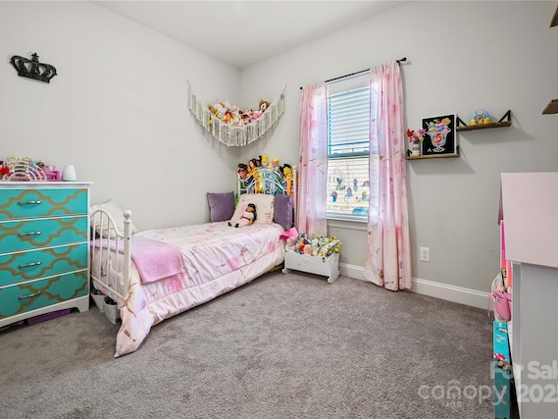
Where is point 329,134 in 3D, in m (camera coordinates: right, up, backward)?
(0.60, 0.87, -3.09)

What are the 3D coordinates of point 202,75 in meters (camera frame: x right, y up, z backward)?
(-0.99, 1.74, -3.41)

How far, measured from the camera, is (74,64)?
235 centimetres

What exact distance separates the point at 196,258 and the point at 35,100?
1870 millimetres

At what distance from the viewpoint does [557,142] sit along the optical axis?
6.18ft

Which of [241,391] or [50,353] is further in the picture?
[50,353]

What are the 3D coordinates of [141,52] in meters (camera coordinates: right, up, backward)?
(-1.47, 1.68, -2.81)

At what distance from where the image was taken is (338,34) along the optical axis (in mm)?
2933

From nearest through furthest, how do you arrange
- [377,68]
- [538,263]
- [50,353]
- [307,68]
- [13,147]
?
[538,263] < [50,353] < [13,147] < [377,68] < [307,68]

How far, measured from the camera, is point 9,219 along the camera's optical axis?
1763 millimetres

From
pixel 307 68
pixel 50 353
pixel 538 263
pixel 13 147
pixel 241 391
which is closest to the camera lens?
pixel 538 263

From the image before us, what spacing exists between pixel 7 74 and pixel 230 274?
2.38m

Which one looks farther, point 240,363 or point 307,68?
point 307,68

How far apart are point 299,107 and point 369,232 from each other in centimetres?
174

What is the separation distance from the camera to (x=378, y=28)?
8.69 feet

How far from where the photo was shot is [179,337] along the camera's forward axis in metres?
1.75

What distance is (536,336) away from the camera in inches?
33.2

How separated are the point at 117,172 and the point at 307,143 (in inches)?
81.1

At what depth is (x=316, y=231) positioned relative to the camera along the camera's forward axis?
10.1ft

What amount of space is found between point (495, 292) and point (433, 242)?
120cm

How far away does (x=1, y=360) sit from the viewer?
1.49 m

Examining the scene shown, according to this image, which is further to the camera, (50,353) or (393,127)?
(393,127)

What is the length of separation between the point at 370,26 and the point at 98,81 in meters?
2.74
